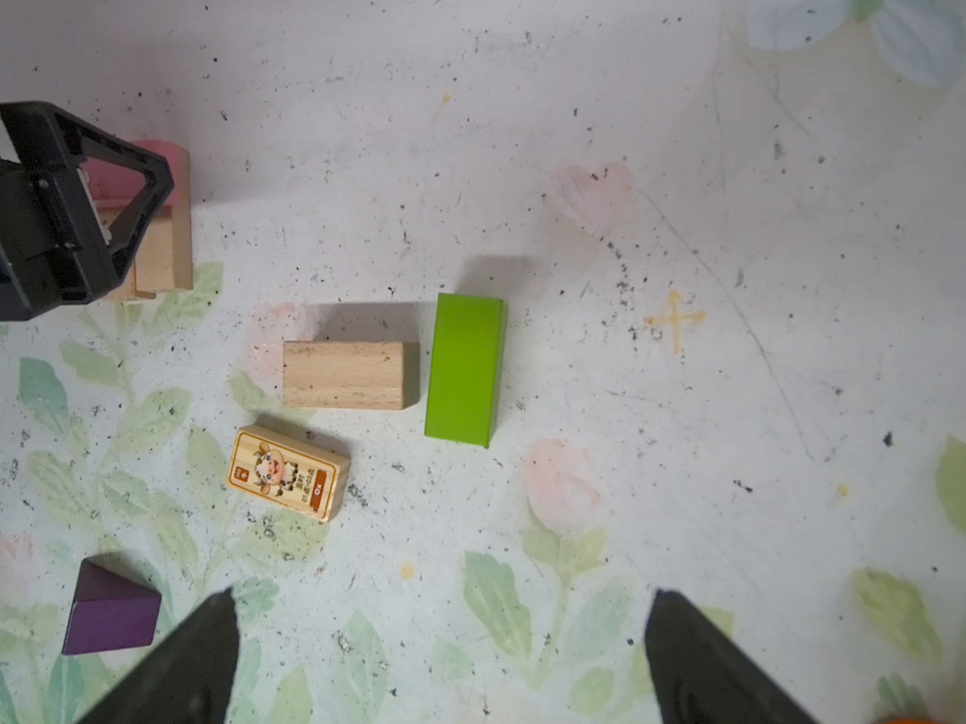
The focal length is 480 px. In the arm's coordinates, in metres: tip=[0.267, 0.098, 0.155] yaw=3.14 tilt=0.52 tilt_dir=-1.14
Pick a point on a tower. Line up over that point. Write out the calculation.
Tower: pixel (165, 244)
Where the gripper would land: (508, 455)
Gap right in the picture ≈ -0.182 m
Gap up in the picture ≈ 0.102 m
Picture right, in the arm's axes = (cos(yaw), sin(yaw)) = (cos(3.14), sin(3.14)) = (-1.000, 0.002)
Picture up, in the arm's axes = (-sin(yaw), cos(yaw)) = (-0.002, -1.000)
Move = gap right × picture right + gap up × picture up = -0.182 × (-1.000, 0.002) + 0.102 × (-0.002, -1.000) = (0.182, -0.102) m
Goal = tip + move = (0.267, 0.098) + (0.182, -0.102) = (0.449, -0.004) m
Distance to move = √(0.182² + (-0.102)²) = 0.209 m
Lined up to begin with (within 0.02 m)? 0.209 ≥ 0.02, so no
